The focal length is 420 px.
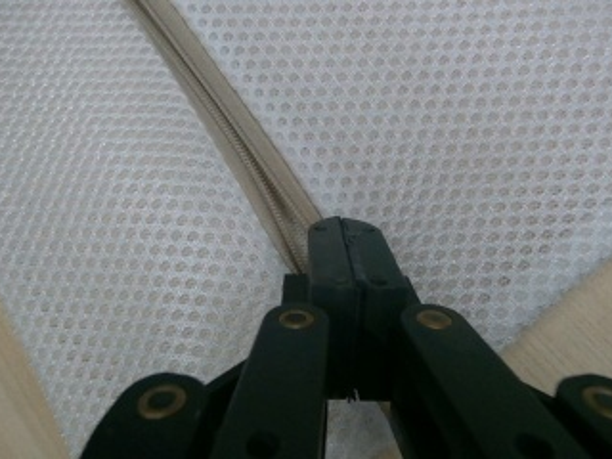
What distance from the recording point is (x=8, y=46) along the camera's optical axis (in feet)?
0.440

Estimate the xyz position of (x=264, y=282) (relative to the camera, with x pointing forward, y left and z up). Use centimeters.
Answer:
(9.9, 1.0, -1.3)

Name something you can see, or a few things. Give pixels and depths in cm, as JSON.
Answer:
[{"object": "zipper", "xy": [217, 106], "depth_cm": 12.2}]

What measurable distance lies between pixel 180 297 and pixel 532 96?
0.363ft

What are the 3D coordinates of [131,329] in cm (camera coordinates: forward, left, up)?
(11.4, 4.8, -2.8)

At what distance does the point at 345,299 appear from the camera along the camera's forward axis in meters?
0.074

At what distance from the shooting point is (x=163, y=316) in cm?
11.3

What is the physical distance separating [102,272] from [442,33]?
0.385ft

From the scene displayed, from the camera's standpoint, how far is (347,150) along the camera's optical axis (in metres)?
0.117

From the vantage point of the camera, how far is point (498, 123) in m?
0.113

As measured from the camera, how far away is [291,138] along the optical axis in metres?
0.119

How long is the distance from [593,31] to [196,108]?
0.114 metres

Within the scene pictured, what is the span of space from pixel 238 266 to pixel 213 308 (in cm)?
1.4

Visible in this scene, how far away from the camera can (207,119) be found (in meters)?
0.122

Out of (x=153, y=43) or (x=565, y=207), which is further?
(x=153, y=43)

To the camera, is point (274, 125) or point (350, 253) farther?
point (274, 125)

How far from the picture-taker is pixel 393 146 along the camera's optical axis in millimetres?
116

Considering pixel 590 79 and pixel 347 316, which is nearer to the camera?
pixel 347 316
